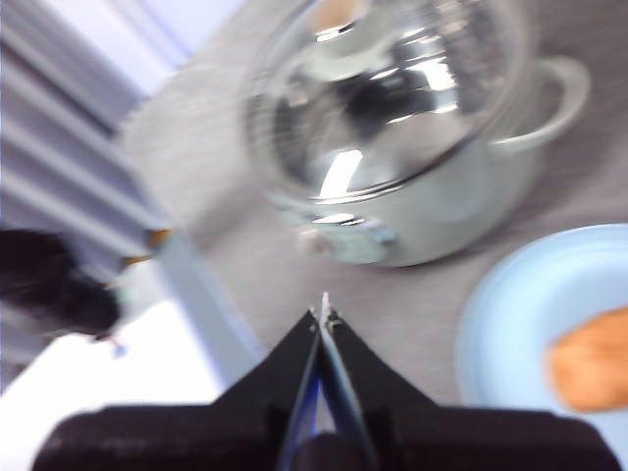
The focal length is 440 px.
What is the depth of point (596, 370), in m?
0.268
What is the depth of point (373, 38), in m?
0.306
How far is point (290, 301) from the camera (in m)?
0.456
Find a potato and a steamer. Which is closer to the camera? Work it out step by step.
Potato: at (589, 364), depth ≈ 27.1 cm
Steamer: at (412, 147), depth ≈ 44.8 cm
Depths: 27.1 < 44.8
Closer to the camera: potato
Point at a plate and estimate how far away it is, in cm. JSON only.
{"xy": [530, 314], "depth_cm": 34.4}
